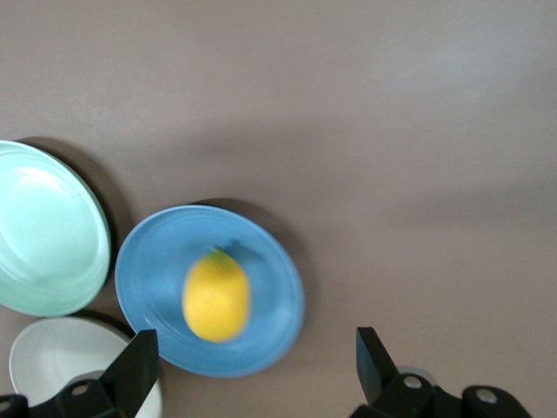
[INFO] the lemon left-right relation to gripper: left
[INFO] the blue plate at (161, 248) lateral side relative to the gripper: left
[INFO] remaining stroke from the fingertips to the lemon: 0.148 metres
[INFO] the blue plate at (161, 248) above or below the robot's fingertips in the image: above
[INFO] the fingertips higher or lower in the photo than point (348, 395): higher
